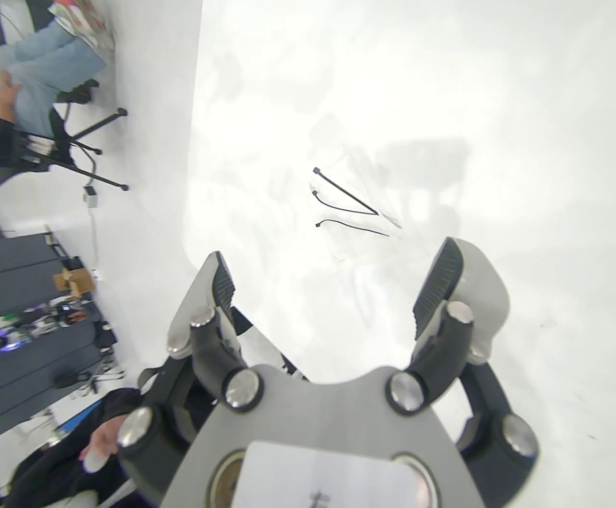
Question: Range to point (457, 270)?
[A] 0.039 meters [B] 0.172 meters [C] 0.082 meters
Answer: [C]

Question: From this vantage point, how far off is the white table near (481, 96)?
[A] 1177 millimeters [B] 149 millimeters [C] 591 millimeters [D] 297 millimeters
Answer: [B]

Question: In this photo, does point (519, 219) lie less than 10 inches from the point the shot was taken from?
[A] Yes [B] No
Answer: [A]

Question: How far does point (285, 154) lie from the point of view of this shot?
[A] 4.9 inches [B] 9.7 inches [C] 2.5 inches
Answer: [B]

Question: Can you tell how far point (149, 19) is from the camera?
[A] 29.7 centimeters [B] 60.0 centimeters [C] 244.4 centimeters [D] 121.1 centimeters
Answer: [D]

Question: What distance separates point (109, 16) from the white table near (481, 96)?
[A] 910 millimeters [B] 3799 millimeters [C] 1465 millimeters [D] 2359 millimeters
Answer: [D]

